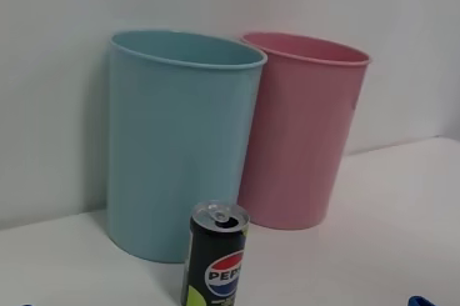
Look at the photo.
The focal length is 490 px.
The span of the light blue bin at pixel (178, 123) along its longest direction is twenty-seven centimetres.
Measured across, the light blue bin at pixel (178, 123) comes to fourteen centimetres.
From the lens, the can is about forty-two centimetres away.
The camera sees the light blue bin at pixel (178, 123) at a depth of forty-seven centimetres.
